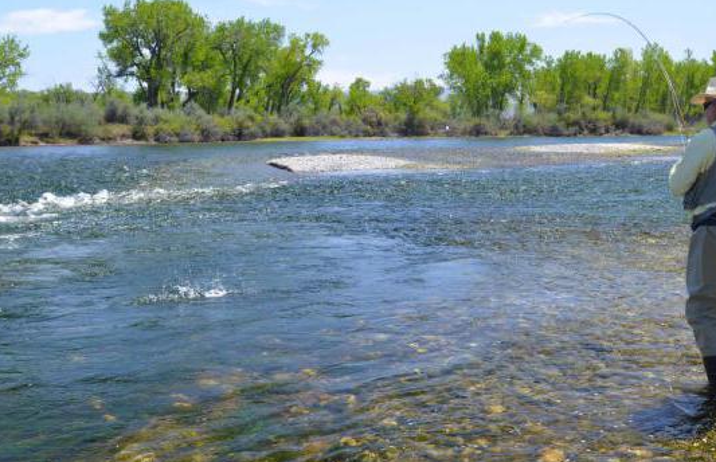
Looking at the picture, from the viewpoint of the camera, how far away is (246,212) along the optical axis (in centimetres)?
2006

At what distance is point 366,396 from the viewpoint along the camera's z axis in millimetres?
6317

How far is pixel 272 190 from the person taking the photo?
87.5 ft

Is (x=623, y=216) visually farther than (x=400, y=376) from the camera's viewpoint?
Yes

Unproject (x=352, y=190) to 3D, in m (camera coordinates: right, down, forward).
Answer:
(-0.18, -1.43, 26.54)

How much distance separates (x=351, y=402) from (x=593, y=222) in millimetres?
12392

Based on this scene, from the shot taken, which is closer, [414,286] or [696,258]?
[696,258]

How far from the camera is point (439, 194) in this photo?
983 inches

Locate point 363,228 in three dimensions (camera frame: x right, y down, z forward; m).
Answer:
(0.12, -0.05, 17.02)

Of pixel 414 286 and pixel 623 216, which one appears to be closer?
pixel 414 286

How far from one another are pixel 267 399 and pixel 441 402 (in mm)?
1423

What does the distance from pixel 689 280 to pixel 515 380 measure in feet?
5.50

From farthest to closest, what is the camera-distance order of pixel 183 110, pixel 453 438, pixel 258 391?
pixel 183 110 > pixel 258 391 > pixel 453 438

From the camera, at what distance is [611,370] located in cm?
677

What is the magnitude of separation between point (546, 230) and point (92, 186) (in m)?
17.7

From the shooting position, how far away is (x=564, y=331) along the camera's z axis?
8.17 m

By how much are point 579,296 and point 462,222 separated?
26.9 ft

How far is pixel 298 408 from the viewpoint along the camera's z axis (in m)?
6.09

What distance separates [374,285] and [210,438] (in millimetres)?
5657

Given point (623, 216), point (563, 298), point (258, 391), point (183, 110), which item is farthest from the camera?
point (183, 110)

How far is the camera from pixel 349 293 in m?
10.4

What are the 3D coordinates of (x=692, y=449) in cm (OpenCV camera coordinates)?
(224, 146, 507)

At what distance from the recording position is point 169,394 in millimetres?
6497
